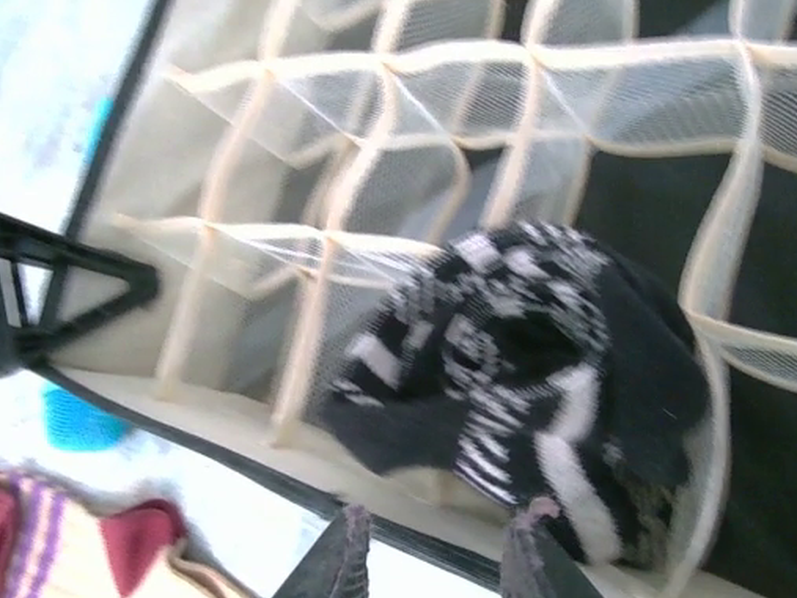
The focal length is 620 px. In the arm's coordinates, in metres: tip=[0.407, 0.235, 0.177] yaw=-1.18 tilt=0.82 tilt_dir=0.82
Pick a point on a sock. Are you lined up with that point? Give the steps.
Sock: pixel (532, 413)
Spot straight below the gripper: (606, 507)
Error right in the image ≈ 0.004 m
Error up in the image ≈ 0.024 m
Image right, in the arm's axes = (cos(yaw), sin(yaw)) = (cos(-1.18), sin(-1.18)) = (0.381, -0.925)
Image up, in the arm's axes = (-sin(yaw), cos(yaw)) = (0.925, 0.381)
Move = error right * image right + error up * image up = 0.004 * (0.381, -0.925) + 0.024 * (0.925, 0.381) = (0.024, 0.005) m
Target = tip + move = (0.407, 0.235) + (0.024, 0.005) = (0.431, 0.240) m
Length of the move = sqrt(0.024^2 + 0.005^2) = 0.025 m
Lined up (within 0.02 m)? 0.025 >= 0.02, so no
